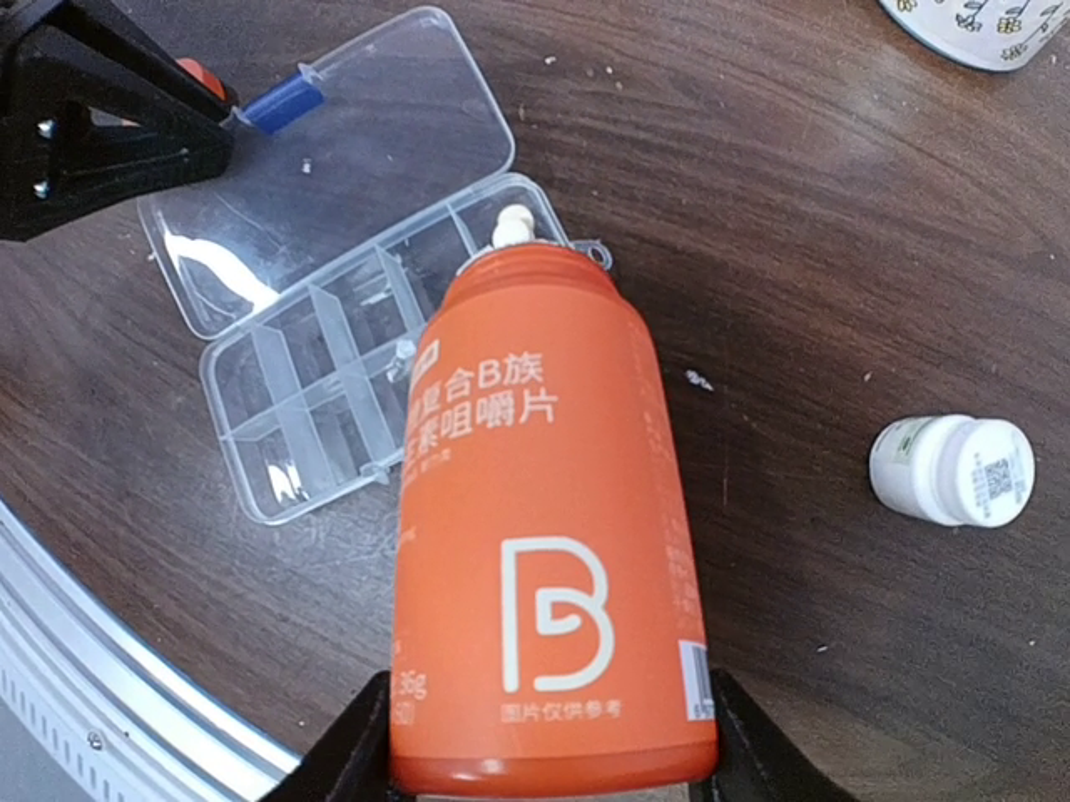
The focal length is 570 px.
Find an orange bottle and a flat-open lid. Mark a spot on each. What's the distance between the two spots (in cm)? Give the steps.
Orange bottle: at (552, 675), depth ≈ 6.4 cm
Flat-open lid: at (407, 129), depth ≈ 18.4 cm
Offset in the image plane ≈ 14.0 cm
Depth offset = 18.4 - 6.4 = 12.0 cm
Total distance = √(offset in the image plane² + depth offset²) = √(14.0² + 12.0²) = 18.4 cm
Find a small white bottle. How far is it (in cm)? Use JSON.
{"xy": [945, 468], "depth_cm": 11.0}
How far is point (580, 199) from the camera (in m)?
0.173
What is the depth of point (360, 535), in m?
0.174
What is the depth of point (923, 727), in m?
0.141
